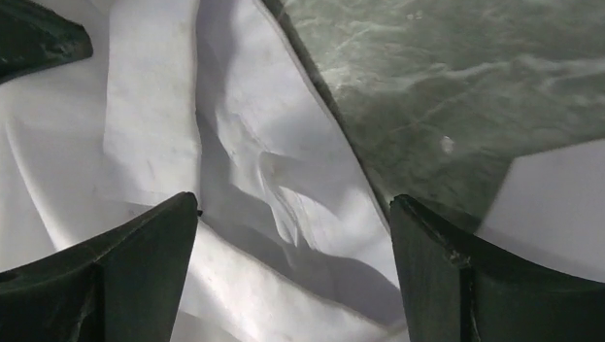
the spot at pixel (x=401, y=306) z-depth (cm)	17
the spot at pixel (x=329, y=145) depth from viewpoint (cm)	16
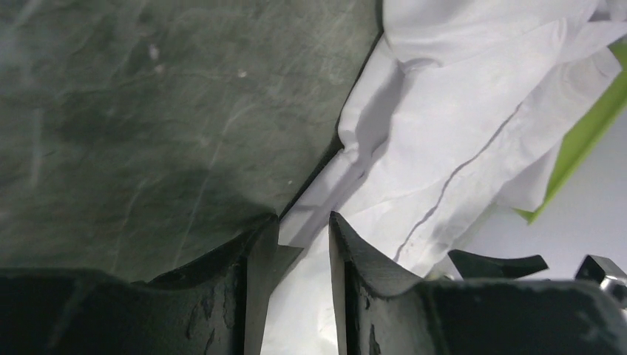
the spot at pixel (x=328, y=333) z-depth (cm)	30
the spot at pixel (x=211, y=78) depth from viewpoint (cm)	9
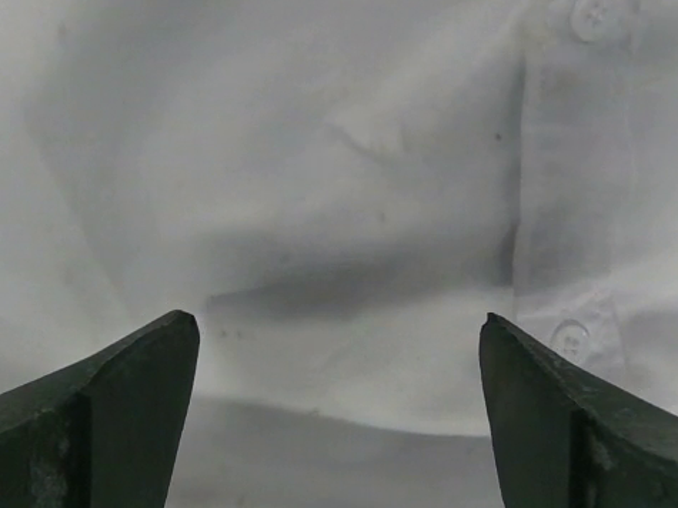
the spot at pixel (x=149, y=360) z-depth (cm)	12
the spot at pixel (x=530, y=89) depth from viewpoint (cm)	14
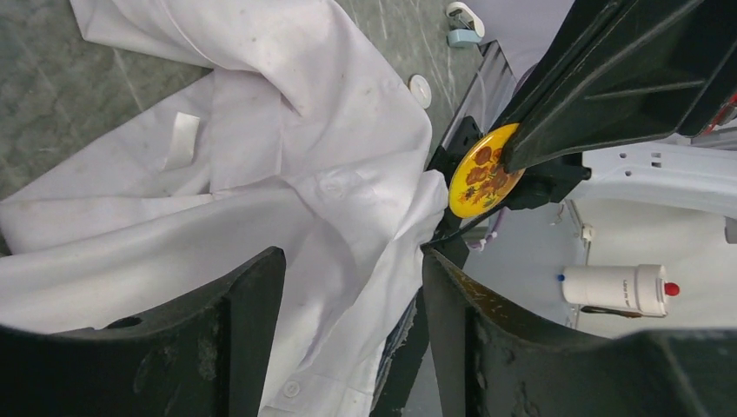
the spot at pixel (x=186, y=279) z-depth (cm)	16
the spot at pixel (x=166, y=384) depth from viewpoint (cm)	6
